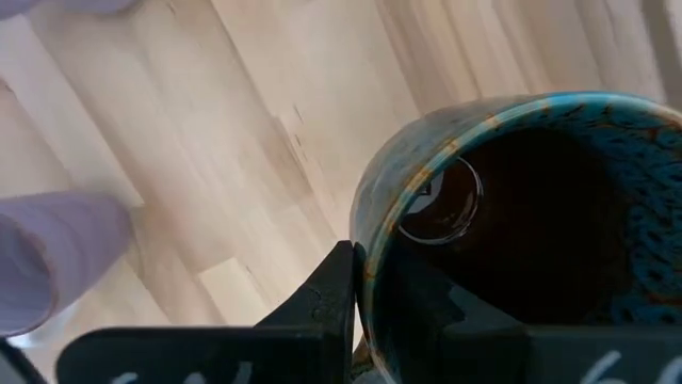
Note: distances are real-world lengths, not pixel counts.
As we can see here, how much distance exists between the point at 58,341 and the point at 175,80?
0.281 meters

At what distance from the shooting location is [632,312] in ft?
0.375

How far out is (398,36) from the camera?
0.911ft

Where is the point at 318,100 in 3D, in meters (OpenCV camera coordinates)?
(-0.017, -0.077, 0.289)

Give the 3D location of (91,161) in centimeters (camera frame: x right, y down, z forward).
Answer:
(-21.6, -2.8, 30.0)

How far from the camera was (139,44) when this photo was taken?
11.02 inches

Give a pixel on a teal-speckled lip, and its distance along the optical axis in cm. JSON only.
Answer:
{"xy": [605, 100], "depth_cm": 8.3}

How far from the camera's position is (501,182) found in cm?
17.7

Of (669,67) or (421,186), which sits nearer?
(421,186)

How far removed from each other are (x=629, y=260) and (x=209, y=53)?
0.296 metres

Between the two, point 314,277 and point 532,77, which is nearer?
point 314,277

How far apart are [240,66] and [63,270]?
0.192 m

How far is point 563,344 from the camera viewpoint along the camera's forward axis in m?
0.035

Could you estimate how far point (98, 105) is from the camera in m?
0.290

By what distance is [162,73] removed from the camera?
285mm

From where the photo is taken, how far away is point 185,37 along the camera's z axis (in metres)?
0.279

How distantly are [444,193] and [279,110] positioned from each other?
162mm

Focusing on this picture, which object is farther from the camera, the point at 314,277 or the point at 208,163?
the point at 208,163
